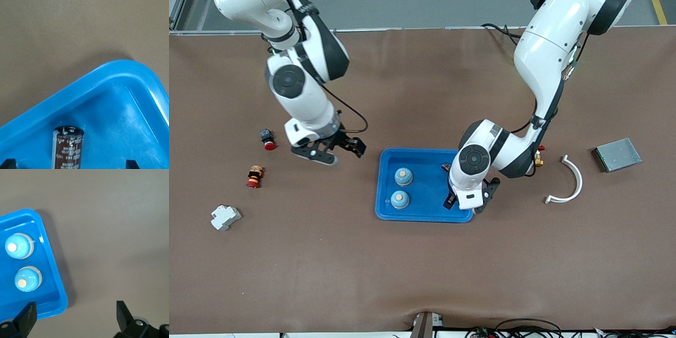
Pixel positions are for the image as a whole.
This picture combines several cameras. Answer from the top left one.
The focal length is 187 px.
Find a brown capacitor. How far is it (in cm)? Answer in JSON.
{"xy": [67, 151], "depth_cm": 17.0}
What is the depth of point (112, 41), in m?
0.18
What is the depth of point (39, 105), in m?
0.16
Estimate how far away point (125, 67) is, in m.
0.15
